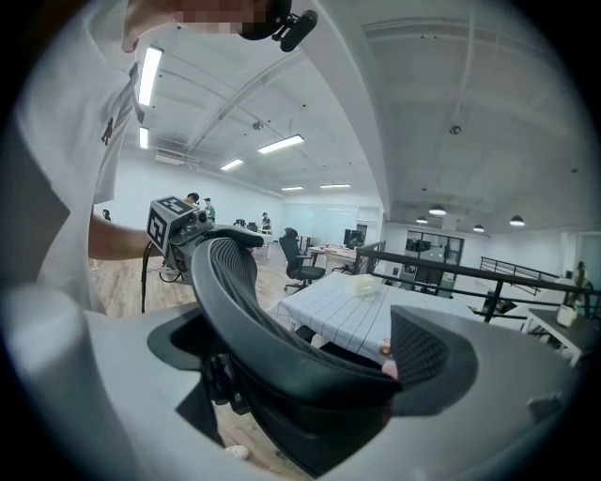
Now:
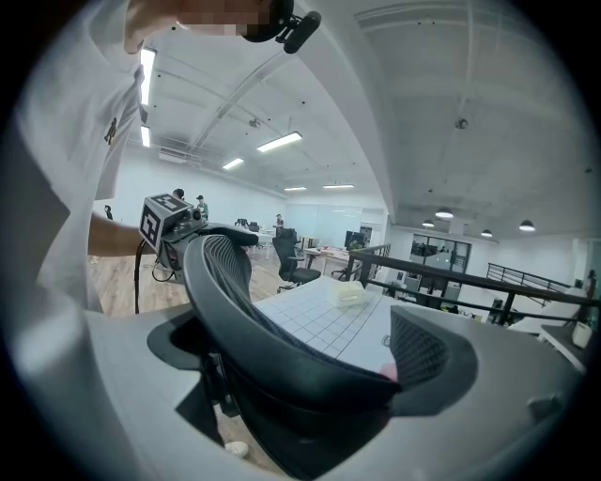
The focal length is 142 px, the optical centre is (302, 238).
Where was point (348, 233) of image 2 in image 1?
[347, 231]
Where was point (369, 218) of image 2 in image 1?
[365, 216]
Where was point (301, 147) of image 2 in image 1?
[302, 148]
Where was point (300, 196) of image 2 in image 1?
[297, 196]
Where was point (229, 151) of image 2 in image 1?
[228, 152]
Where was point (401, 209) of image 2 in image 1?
[396, 206]
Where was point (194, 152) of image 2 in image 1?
[192, 153]
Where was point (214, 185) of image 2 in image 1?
[211, 186]
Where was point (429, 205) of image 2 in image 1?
[423, 202]
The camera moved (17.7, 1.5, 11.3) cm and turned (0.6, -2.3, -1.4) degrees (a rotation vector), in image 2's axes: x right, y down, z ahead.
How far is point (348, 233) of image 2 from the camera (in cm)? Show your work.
Same point in image 1: (347, 231)
Lens distortion: small
Corrected for the turn = (347, 231) rotated by (-0.6, 2.3, 1.4) degrees = (353, 234)
Disparity in x = 353 - 348 = 5 px, too small to triangulate
Depth ≈ 386.4 cm
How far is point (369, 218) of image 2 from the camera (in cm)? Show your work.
Same point in image 1: (365, 216)
Lens distortion: small
Corrected for the turn = (365, 216) rotated by (-0.6, 2.3, 1.4) degrees = (372, 219)
Disparity in x = 372 - 369 = 3 px, too small to triangulate
Depth ≈ 544.6 cm
